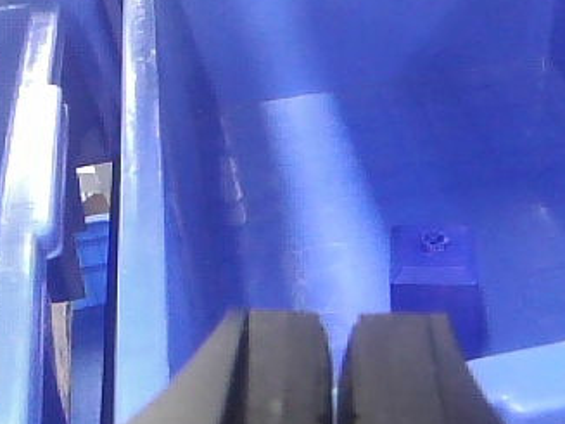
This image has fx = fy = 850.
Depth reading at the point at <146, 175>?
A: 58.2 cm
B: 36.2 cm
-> B
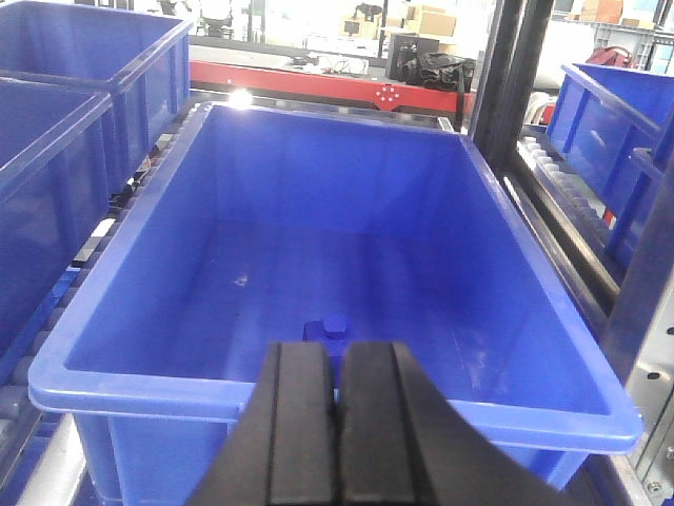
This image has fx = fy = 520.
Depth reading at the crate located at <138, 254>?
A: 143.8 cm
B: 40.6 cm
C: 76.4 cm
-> B
